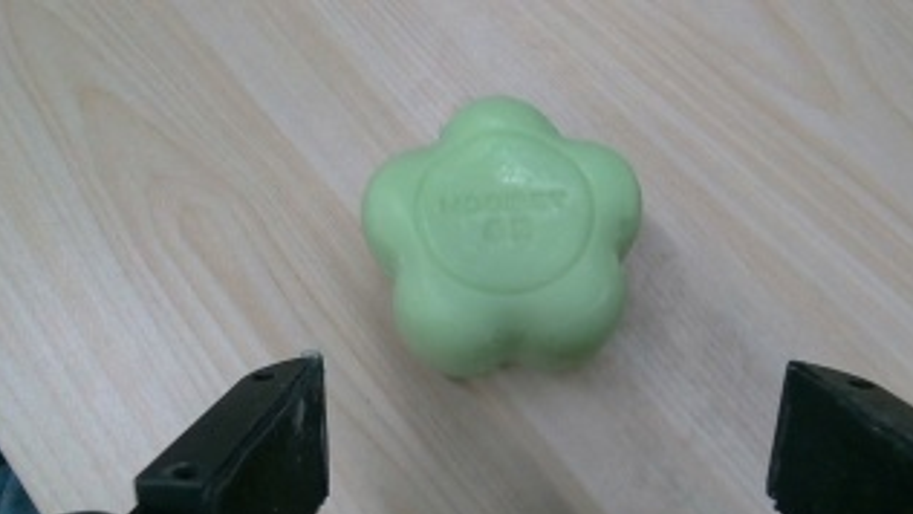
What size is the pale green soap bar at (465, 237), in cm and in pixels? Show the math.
True size ≈ 6.1 cm
Opposite edges: (371, 247), (638, 221)
Apparent size = √((638 − 371)² + (247 − 221)²) = 268 px
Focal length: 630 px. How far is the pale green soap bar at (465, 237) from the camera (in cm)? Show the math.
Distance from the camera = focal length × true size ÷ apparent size = 630 × 6.1 ÷ 268 = 14.3 cm
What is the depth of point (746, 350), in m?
0.166
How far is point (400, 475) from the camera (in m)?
0.157
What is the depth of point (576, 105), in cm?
18.4
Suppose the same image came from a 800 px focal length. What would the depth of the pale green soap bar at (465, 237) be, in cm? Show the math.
Distance from the camera = focal length × true size ÷ apparent size = 800 × 6.1 ÷ 268 = 18.2 cm
